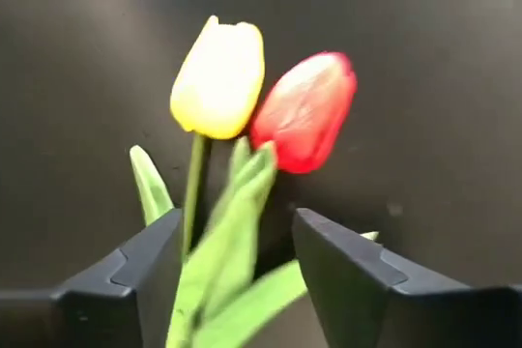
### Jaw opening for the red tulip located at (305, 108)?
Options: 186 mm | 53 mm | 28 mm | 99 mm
28 mm

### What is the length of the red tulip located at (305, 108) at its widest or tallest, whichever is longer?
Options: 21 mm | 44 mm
44 mm

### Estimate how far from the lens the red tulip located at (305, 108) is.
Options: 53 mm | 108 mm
108 mm

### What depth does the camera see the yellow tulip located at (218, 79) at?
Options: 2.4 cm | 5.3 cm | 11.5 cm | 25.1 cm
11.5 cm

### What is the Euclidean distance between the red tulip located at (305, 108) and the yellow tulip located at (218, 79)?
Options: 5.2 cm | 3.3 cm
3.3 cm

